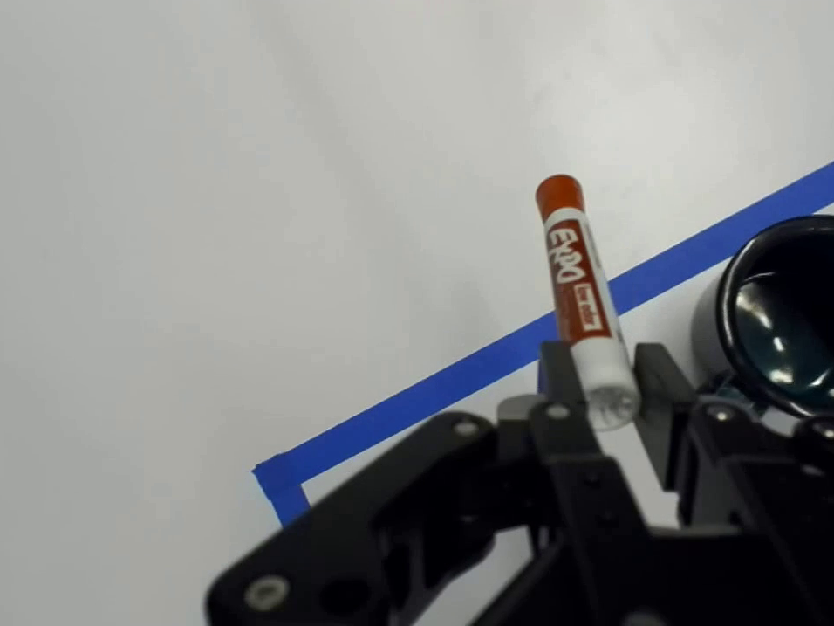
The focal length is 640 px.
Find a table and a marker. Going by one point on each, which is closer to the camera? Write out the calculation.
Table: at (183, 215), depth ≈ 47.8 cm
Marker: at (579, 277), depth ≈ 20.2 cm
Comparison: 20.2 < 47.8
Answer: marker
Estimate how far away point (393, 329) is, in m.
0.444
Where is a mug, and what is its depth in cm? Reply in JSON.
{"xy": [823, 321], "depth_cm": 38.9}
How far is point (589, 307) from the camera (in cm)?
19.0
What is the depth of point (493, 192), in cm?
44.6
